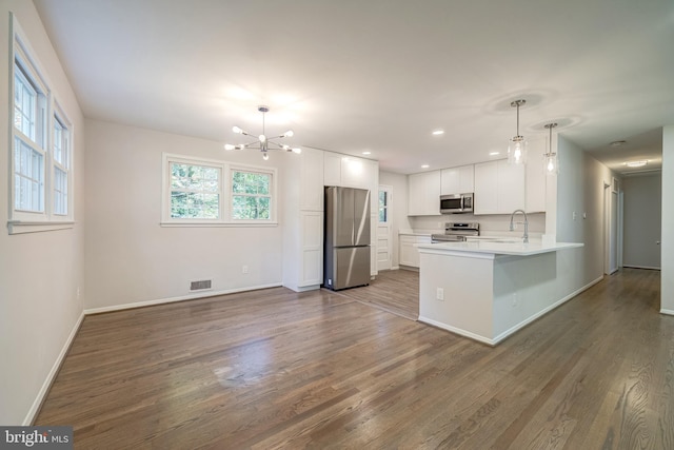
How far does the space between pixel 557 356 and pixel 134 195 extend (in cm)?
525

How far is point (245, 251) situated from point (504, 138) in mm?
4489

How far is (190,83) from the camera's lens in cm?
269

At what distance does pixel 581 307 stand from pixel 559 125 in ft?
8.33

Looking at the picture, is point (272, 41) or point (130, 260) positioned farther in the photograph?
point (130, 260)

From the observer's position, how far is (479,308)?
9.43ft

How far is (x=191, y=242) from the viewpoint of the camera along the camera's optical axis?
439cm

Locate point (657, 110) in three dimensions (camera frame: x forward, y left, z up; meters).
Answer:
(3.20, -3.60, 1.29)

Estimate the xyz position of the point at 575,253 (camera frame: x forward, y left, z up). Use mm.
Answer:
(4656, -3898, -465)

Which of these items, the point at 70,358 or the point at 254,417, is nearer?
the point at 254,417

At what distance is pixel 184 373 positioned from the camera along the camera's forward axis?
7.52ft

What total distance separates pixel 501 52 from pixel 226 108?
273cm

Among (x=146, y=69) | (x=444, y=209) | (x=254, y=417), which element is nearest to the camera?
(x=254, y=417)

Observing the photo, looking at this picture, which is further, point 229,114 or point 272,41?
point 229,114

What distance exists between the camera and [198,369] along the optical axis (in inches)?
92.8

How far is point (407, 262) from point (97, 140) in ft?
21.0

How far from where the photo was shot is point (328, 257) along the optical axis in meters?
5.14

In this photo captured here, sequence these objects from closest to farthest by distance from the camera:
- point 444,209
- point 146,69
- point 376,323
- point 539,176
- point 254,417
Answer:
point 254,417, point 146,69, point 376,323, point 539,176, point 444,209

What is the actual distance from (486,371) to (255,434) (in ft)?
5.97

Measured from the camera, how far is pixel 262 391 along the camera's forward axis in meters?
2.05

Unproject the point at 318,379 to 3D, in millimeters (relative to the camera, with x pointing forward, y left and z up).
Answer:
(2199, 142, -1195)

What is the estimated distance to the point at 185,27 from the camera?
1939 mm

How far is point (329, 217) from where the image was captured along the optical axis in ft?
16.8
